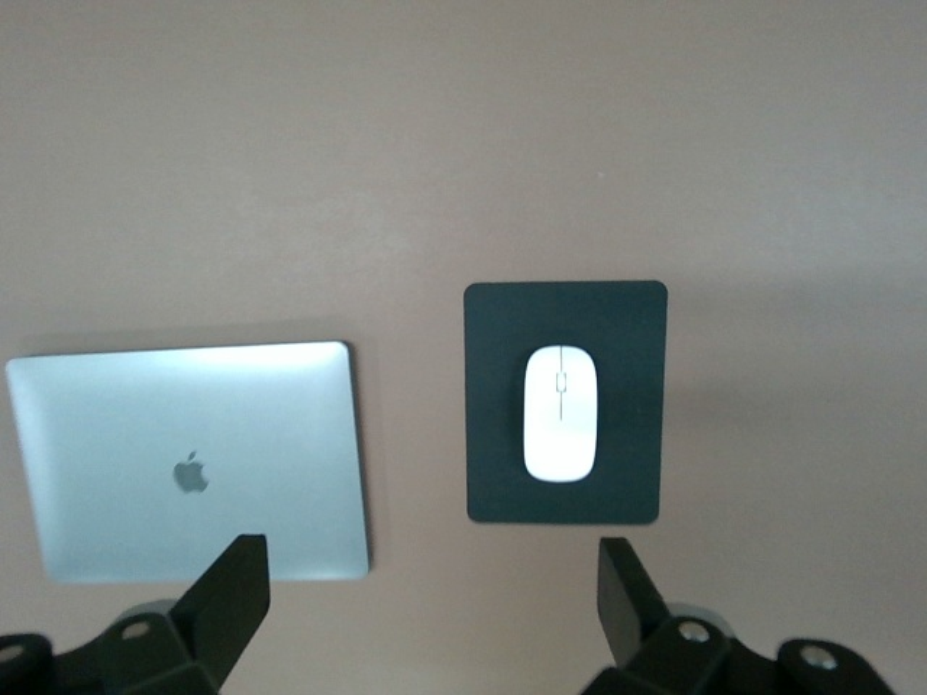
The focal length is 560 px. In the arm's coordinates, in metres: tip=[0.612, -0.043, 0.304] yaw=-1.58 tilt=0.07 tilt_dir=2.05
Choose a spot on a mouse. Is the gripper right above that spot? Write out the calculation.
Mouse: at (561, 382)
Spot straight below the gripper: (477, 383)
Gap right in the picture ≈ 0.067 m
Gap up in the picture ≈ 0.004 m
Picture right, in the arm's axes = (cos(yaw), sin(yaw)) = (cos(-1.58), sin(-1.58)) = (-0.009, -1.000)
Picture up, in the arm's axes = (-sin(yaw), cos(yaw)) = (1.000, -0.009)
Move = gap right × picture right + gap up × picture up = 0.067 × (-0.009, -1.000) + 0.004 × (1.000, -0.009) = (0.003, -0.067) m
Goal = tip + move = (0.612, -0.043) + (0.003, -0.067) = (0.615, -0.110) m
Distance to move = √(0.003² + (-0.067)²) = 0.067 m
Lined up (within 0.02 m)? 0.067 ≥ 0.02, so no
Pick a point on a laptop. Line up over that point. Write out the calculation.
Laptop: at (162, 455)
Spot straight below the gripper: (477, 383)
Gap right in the picture ≈ -0.277 m
Gap up in the picture ≈ -0.061 m
Picture right, in the arm's axes = (cos(yaw), sin(yaw)) = (cos(-1.58), sin(-1.58)) = (-0.009, -1.000)
Picture up, in the arm's axes = (-sin(yaw), cos(yaw)) = (1.000, -0.009)
Move = gap right × picture right + gap up × picture up = -0.277 × (-0.009, -1.000) + (-0.061) × (1.000, -0.009) = (-0.059, 0.278) m
Goal = tip + move = (0.612, -0.043) + (-0.059, 0.278) = (0.553, 0.235) m
Distance to move = √((-0.059)² + 0.278²) = 0.284 m
Already lined up (within 0.02 m)? 0.284 ≥ 0.02, so no
